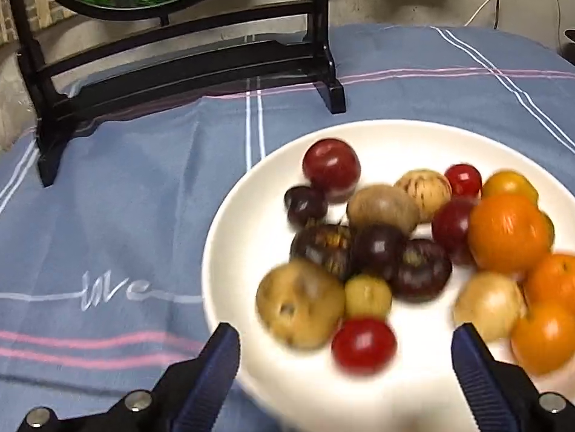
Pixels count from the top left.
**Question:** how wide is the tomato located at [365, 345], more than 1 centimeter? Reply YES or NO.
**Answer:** YES

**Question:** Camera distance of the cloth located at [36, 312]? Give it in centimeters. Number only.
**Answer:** 19.8

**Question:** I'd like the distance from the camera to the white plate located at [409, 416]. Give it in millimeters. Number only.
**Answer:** 166

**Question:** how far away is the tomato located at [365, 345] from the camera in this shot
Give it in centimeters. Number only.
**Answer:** 16.8

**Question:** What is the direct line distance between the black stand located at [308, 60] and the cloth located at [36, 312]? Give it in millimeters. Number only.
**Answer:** 373

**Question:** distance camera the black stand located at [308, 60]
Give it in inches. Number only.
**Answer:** 15.7

